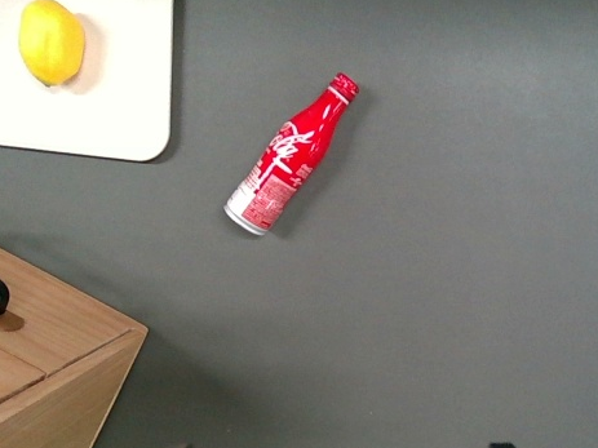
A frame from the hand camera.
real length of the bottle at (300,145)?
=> 7.3 inches
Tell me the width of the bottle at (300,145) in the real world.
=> 2.0 inches
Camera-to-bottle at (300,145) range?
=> 19.7 inches
